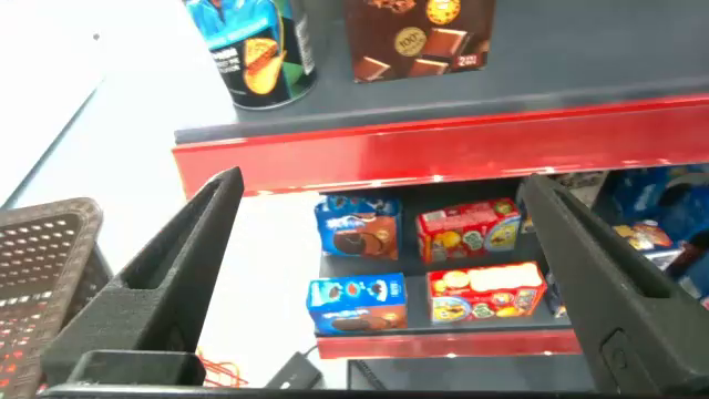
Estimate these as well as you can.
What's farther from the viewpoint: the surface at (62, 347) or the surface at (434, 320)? the surface at (434, 320)
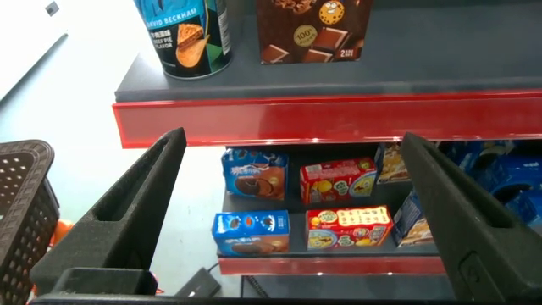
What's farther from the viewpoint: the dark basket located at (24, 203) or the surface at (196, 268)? the surface at (196, 268)
